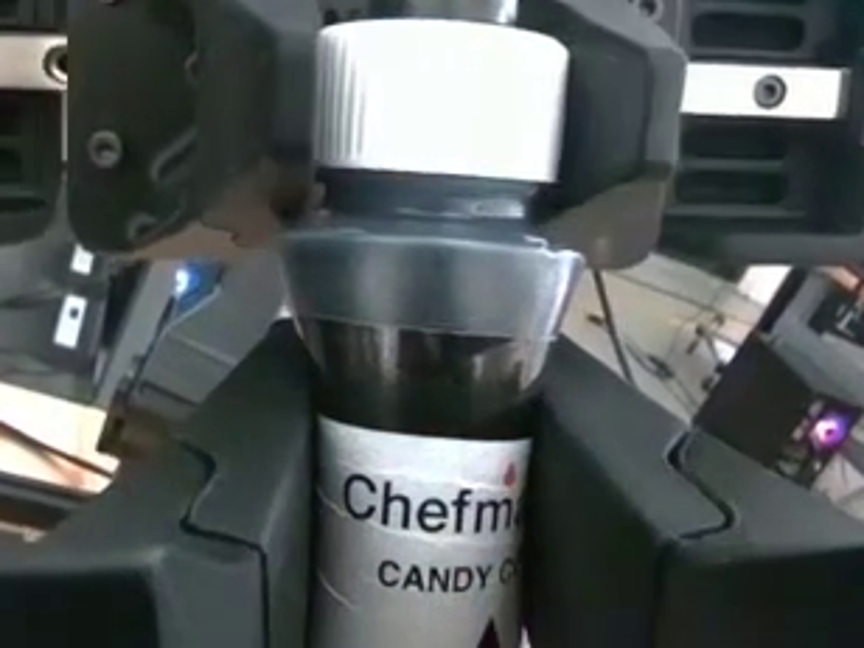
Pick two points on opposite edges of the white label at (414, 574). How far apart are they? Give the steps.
Actual size ≈ 1.8 cm
Edges: (318, 570), (517, 580)
Size in the image = √((517 − 318)² + (580 − 570)²) = 199 px
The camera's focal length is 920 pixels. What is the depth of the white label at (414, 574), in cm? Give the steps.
Depth = focal length × actual size ÷ size in the image = 920 × 1.8 ÷ 199 = 8.3 cm
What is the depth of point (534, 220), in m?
0.085
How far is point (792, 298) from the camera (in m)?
3.865
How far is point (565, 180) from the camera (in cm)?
9.4
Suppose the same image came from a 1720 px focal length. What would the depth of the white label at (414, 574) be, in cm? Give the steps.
Depth = focal length × actual size ÷ size in the image = 1720 × 1.8 ÷ 199 = 15.6 cm
